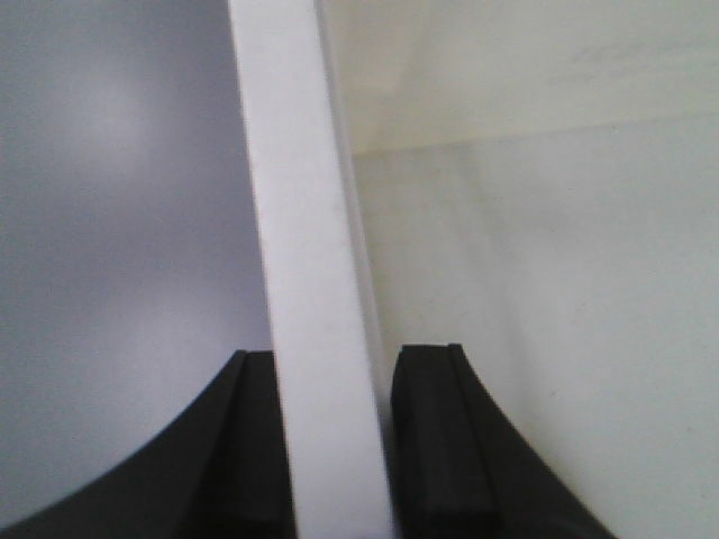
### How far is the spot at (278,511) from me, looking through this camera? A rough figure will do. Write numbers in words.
three inches

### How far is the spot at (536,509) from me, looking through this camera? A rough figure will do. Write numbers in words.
three inches

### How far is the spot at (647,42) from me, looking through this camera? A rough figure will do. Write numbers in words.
ten inches

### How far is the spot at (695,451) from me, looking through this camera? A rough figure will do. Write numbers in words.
eleven inches

